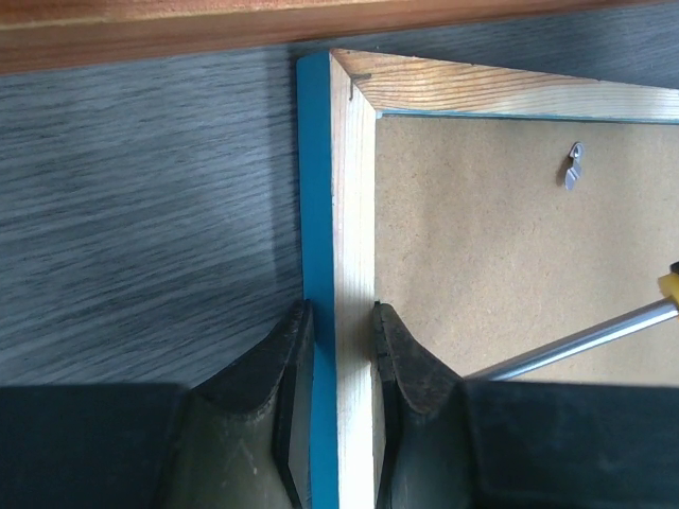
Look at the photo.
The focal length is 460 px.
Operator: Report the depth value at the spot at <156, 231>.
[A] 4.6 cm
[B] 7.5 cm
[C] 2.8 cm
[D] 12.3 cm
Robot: D
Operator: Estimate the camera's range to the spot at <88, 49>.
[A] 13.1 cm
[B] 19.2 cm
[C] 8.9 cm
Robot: C
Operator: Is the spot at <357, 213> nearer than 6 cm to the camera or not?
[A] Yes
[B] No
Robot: B
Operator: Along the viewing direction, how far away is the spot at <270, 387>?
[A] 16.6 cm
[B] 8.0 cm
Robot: B
